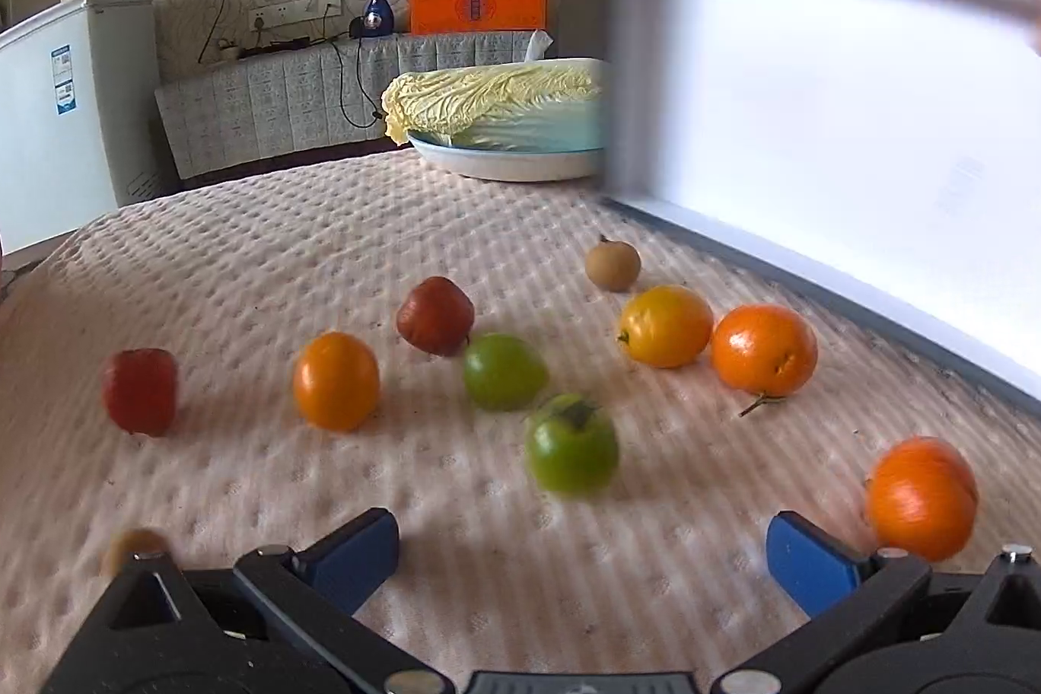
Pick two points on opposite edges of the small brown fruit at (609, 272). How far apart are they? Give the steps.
Physical size ≈ 2.0 cm
Endpoints: (604, 291), (619, 241)
Size in pixels = √((619 − 604)² + (291 − 241)²) = 52 px
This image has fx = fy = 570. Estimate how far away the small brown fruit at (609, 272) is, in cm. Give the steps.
Depth = focal length × physical size ÷ size in pixels = 570 × 2.0 ÷ 52 = 21.9 cm
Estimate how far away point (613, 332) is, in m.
0.195
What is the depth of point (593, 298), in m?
0.215
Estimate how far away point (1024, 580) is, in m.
0.071
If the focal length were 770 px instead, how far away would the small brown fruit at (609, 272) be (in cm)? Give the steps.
Depth = focal length × physical size ÷ size in pixels = 770 × 2.0 ÷ 52 = 29.6 cm
